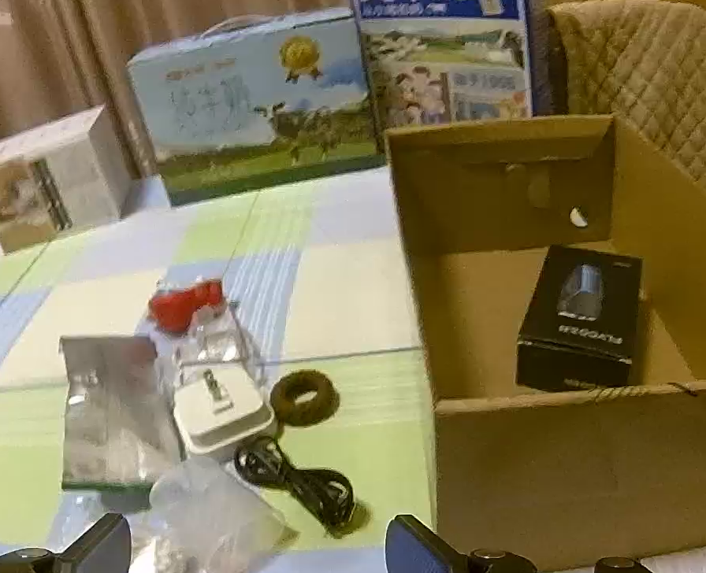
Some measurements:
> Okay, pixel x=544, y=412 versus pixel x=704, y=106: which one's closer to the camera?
Pixel x=544, y=412.
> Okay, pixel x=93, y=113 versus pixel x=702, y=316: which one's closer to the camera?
Pixel x=702, y=316.
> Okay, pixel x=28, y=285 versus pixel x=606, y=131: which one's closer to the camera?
Pixel x=606, y=131.
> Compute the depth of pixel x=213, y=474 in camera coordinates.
Approx. 33.2cm.
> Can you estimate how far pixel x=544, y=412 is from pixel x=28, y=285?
Approx. 62.5cm.
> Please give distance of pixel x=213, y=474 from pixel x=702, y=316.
Approx. 34.5cm.
